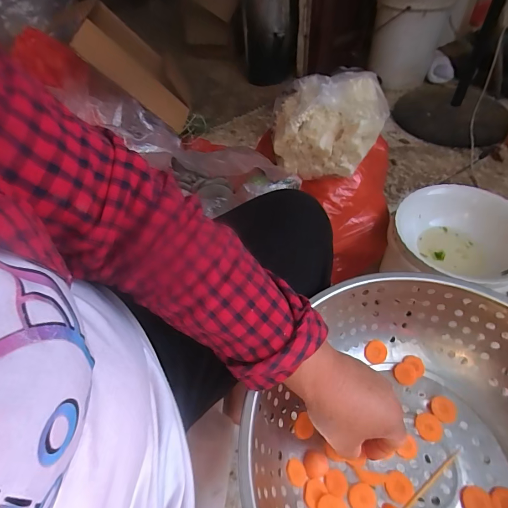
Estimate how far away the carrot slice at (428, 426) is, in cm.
34.6
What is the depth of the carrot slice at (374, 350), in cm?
39.1
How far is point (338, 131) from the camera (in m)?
0.564
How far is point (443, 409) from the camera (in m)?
0.353
